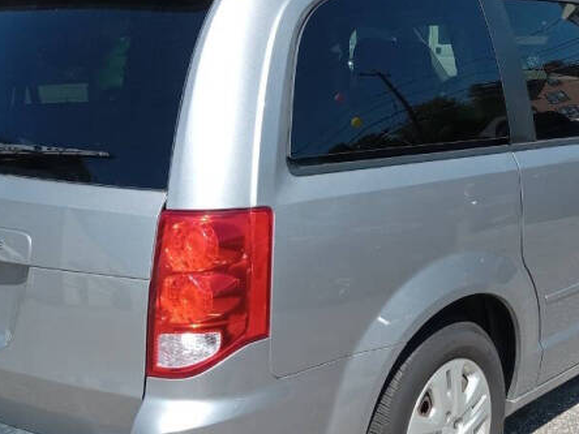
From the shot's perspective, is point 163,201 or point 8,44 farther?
point 8,44

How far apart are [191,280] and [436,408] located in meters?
1.04

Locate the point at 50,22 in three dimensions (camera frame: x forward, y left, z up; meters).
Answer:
(2.99, 0.69, 0.56)

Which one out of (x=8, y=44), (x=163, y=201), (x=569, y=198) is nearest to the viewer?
(x=163, y=201)

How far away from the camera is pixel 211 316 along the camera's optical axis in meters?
2.48

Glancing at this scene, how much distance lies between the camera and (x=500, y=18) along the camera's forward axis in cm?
351

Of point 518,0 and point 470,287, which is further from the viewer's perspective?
point 518,0

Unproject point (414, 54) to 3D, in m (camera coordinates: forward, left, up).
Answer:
(3.11, -0.39, 0.51)

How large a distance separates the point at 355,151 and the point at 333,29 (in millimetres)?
363

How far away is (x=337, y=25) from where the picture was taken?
9.50 feet

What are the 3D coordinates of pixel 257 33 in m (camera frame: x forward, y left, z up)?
(2.66, 0.08, 0.48)

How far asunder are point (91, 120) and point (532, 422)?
246 cm

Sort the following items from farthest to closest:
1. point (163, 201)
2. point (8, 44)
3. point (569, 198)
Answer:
1. point (569, 198)
2. point (8, 44)
3. point (163, 201)

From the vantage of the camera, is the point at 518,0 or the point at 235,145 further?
the point at 518,0

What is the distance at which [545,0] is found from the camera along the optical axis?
3.82m

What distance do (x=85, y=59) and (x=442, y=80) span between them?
112 cm

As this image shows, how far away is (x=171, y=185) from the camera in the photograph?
2.51m

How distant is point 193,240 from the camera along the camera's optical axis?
247 centimetres

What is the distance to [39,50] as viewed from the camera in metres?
2.96

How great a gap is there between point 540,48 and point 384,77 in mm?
965

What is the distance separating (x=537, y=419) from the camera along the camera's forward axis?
4260mm

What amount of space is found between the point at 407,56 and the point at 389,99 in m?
0.19

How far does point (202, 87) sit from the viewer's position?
8.45 ft
